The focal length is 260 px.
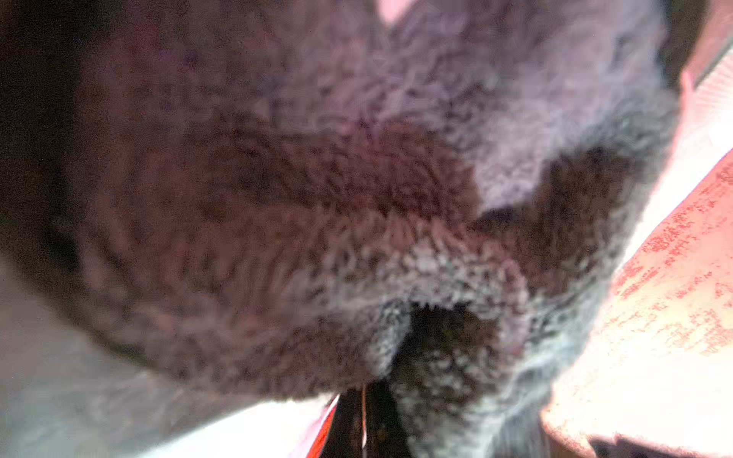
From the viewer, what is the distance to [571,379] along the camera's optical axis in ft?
1.989

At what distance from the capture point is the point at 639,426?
0.520 metres

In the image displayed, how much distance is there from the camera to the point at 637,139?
0.058m

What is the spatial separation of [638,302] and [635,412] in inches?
8.45

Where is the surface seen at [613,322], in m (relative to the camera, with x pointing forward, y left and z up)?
(0.544, -0.530, -0.190)

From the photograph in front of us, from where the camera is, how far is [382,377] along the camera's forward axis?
0.075 m

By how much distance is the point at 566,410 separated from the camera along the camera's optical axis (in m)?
0.616

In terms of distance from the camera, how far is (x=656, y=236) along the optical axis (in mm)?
490

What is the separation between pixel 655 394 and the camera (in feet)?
1.642

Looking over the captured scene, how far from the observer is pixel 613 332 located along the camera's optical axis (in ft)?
1.783

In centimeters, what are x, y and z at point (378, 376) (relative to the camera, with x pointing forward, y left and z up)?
(7.2, -0.4, -3.9)

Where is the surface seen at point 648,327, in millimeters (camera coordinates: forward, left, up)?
(503, -561, -185)

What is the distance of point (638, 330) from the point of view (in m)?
0.515
